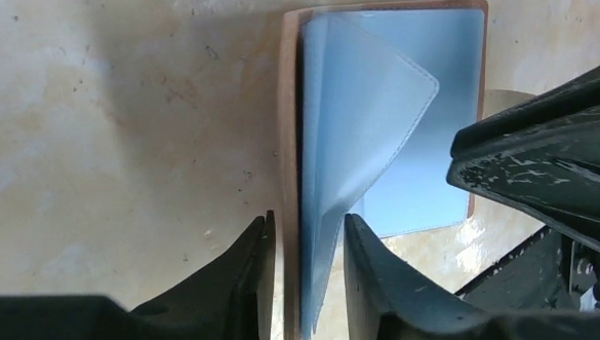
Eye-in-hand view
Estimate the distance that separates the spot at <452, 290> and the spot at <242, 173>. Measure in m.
I get 0.172 metres.
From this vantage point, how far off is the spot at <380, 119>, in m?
0.138 metres from the camera.
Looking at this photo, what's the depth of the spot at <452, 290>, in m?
0.273 metres.
